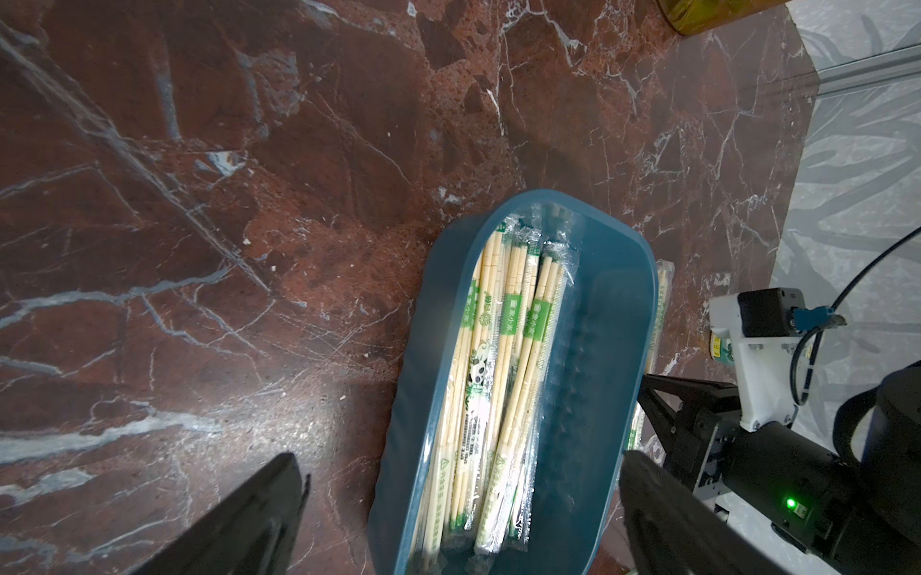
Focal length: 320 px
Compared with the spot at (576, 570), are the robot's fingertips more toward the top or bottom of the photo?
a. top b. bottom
a
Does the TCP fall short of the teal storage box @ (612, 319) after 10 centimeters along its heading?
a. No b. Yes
b
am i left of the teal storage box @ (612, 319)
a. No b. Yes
b
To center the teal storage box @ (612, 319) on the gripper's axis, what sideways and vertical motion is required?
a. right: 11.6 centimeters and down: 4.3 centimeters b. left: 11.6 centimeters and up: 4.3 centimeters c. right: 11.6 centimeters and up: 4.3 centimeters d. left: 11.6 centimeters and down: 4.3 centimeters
a
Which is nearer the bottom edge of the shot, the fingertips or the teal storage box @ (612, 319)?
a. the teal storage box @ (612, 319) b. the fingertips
b
